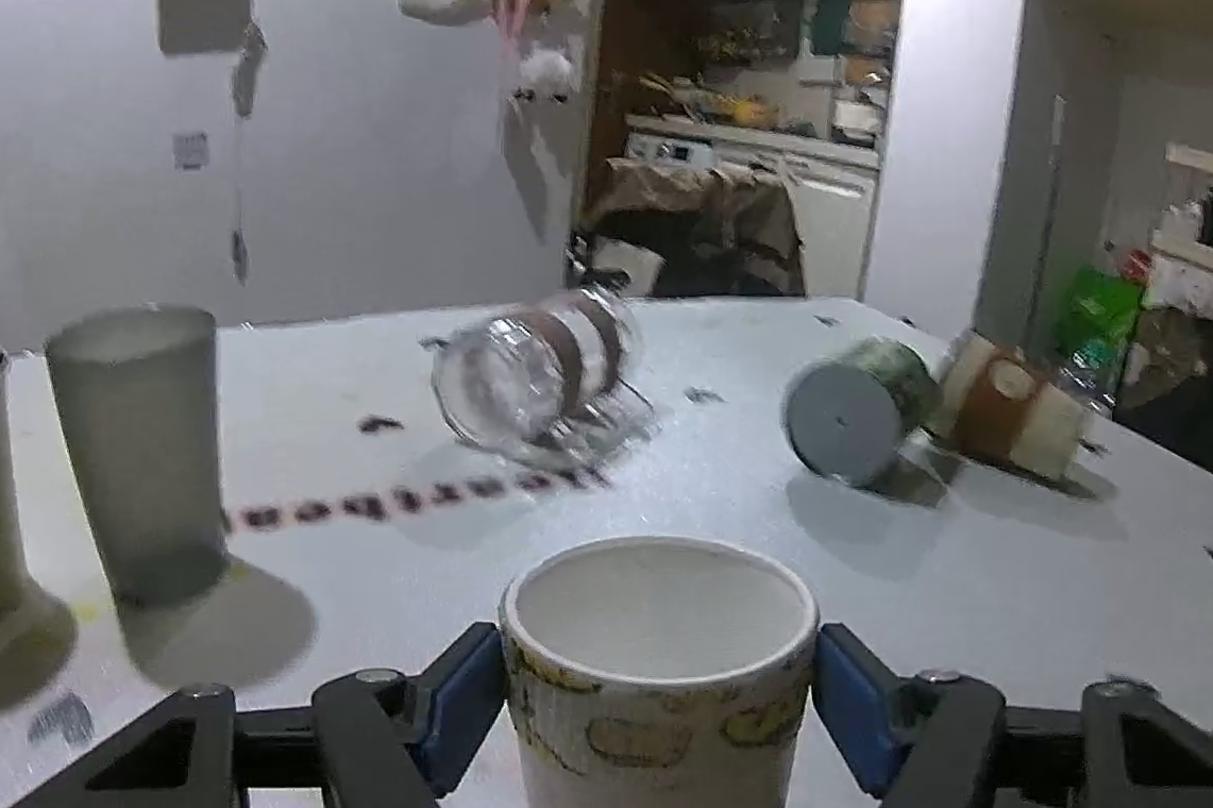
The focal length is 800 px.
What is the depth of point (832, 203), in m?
2.26
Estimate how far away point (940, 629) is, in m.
0.34
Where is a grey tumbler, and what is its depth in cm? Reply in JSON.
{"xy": [138, 372], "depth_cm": 24.3}
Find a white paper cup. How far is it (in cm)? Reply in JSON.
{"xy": [700, 693], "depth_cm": 11.3}
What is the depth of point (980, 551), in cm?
40.4
